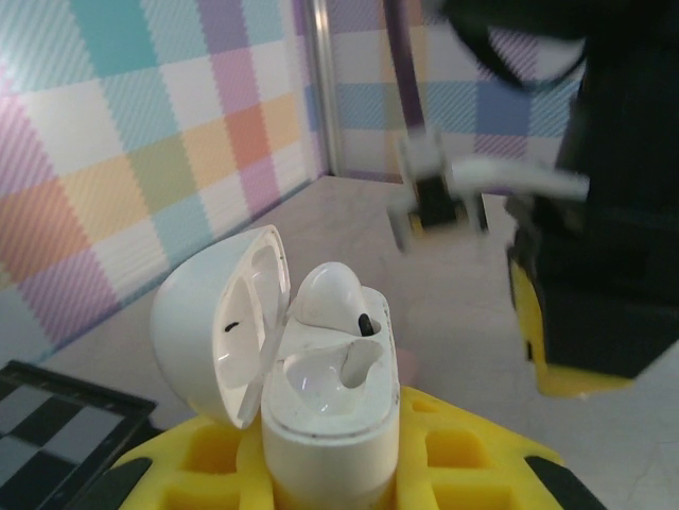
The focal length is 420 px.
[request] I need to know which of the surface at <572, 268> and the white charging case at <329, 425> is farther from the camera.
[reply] The surface at <572, 268>
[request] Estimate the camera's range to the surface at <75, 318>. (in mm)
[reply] Around 505 millimeters
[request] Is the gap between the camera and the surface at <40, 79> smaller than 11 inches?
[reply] Nope
